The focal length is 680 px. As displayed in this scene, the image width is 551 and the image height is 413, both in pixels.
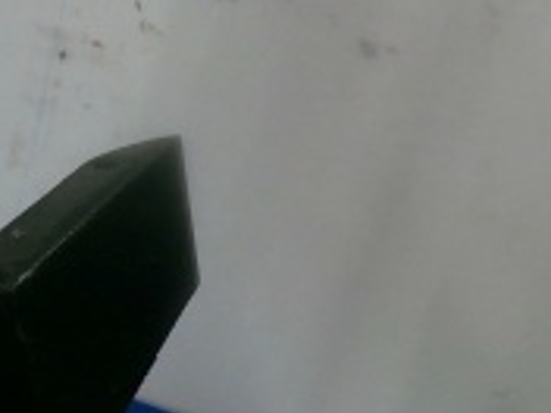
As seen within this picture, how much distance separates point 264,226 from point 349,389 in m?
0.084

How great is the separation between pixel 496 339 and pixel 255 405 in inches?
4.53

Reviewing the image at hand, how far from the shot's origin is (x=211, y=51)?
303mm

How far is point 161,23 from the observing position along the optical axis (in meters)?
0.307

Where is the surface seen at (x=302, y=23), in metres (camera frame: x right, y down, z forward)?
(0.012, -0.079, 0.291)

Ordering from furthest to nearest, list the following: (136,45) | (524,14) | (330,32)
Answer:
1. (136,45)
2. (330,32)
3. (524,14)

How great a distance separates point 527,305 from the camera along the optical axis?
28.8 centimetres

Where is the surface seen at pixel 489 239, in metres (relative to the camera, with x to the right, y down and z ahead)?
(0.093, 0.015, 0.287)

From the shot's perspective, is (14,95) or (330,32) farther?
(14,95)

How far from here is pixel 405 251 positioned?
0.298 m

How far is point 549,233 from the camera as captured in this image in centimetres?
28.0

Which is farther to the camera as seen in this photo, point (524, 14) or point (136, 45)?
point (136, 45)

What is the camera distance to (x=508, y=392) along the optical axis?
29.8cm

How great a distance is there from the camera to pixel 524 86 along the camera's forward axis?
27.1 cm

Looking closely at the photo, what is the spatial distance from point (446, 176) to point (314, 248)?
6.7cm

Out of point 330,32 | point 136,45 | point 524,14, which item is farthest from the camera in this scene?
point 136,45

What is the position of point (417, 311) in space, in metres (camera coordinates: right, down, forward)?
(0.064, 0.047, 0.301)

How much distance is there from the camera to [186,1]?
0.302 meters

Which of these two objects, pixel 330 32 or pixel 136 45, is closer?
pixel 330 32

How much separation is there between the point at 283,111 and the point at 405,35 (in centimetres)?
6.2

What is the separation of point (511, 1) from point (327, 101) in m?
0.090

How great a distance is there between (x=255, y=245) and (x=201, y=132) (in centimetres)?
5.5

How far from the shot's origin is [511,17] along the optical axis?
26.7cm
